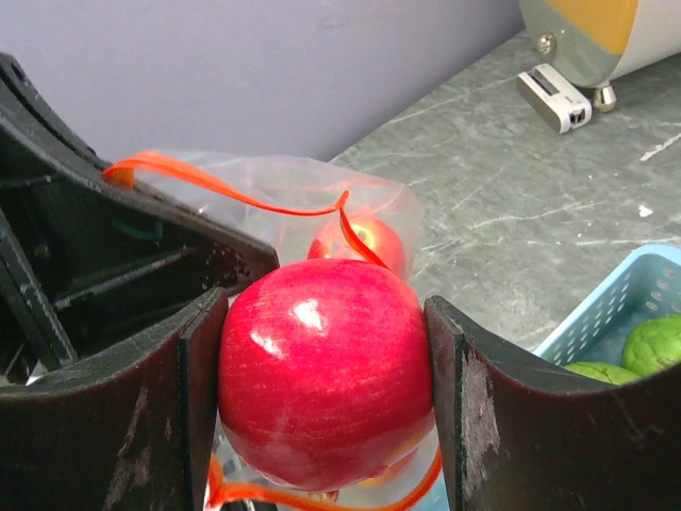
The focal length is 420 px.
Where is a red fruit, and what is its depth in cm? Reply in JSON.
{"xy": [325, 401], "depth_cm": 11.3}
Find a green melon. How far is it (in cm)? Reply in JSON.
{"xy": [653, 343], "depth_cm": 27.2}
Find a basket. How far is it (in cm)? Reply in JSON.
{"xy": [642, 290], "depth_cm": 31.4}
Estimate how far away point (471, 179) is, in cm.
48.3
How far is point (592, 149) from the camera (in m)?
0.448
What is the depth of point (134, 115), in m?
0.468
